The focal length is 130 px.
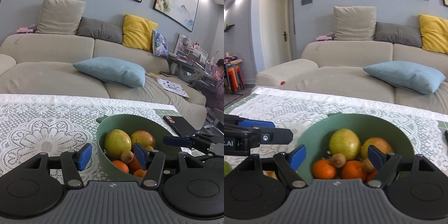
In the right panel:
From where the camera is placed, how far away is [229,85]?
6.748 feet

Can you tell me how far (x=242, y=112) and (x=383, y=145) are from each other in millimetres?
586

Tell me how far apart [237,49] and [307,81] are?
101.27 inches

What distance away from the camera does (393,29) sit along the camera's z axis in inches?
38.39

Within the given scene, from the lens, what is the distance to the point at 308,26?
4.465 feet

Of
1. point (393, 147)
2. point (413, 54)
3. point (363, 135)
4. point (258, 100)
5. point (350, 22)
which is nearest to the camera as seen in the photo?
point (393, 147)

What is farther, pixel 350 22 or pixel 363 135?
pixel 350 22

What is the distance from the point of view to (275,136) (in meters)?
0.131

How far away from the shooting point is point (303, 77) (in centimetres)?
88.0

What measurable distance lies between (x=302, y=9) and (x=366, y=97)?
61.86 inches

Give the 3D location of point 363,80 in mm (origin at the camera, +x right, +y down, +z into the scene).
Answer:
(156, -184, 718)

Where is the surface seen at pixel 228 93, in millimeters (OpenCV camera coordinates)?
(-2502, -454, 2223)

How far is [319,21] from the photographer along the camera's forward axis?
128.2 centimetres

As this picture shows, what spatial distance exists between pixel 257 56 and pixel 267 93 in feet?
6.267

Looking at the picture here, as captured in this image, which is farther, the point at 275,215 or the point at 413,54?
the point at 413,54

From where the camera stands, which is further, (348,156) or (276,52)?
(276,52)

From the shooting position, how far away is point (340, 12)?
1.052 metres

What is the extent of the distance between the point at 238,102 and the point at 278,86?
31.1 centimetres

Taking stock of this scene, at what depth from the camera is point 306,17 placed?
1.308 meters

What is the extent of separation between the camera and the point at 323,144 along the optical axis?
0.891 ft

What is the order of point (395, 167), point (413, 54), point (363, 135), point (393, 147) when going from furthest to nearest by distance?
point (413, 54) → point (363, 135) → point (393, 147) → point (395, 167)

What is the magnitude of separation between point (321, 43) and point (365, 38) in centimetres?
47.0

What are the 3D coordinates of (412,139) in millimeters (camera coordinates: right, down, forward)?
(209, 74, 306)
